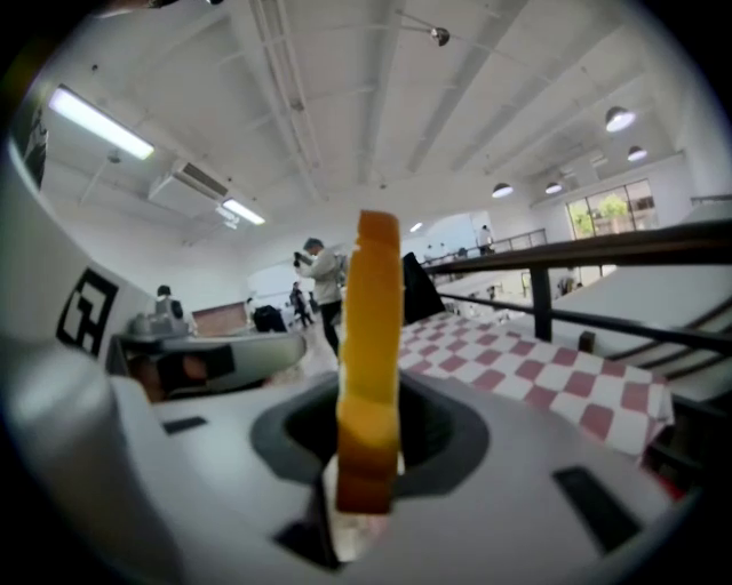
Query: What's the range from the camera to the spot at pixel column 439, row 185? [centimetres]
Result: 415.1 centimetres.
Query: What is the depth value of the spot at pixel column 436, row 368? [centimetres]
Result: 48.2 centimetres.
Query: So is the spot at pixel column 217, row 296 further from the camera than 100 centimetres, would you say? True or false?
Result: True.
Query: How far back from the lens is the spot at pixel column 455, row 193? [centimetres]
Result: 418.2 centimetres.
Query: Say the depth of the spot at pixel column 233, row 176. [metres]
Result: 2.111 metres.
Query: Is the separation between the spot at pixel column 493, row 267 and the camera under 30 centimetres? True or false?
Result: False.
